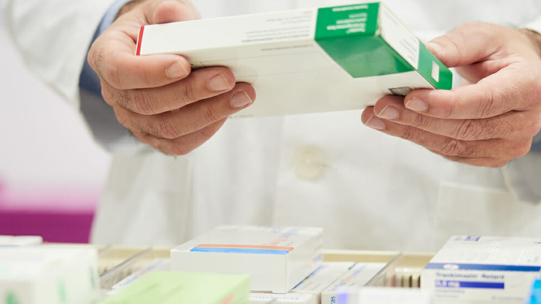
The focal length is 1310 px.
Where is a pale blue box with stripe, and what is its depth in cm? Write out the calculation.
Pixel: (254, 254)
Opposite edges: (170, 253), (321, 256)
Apparent size = √((321 - 170)² + (256 - 253)²) = 151 px
Real size ≈ 9.2 cm
Distance = focal length × real size / apparent size = 1310 × 9.2 / 151 = 79.8 cm
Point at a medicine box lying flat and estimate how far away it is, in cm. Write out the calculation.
Pixel: (307, 56)
Opposite edges: (137, 44), (449, 69)
Apparent size = √((449 - 137)² + (69 - 44)²) = 313 px
Real size ≈ 17.7 cm
Distance = focal length × real size / apparent size = 1310 × 17.7 / 313 = 74.1 cm
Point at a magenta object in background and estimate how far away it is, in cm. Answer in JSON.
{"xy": [9, 208], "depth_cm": 186.9}
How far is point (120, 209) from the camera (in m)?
1.106
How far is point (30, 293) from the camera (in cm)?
66.3
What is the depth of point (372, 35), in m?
0.683
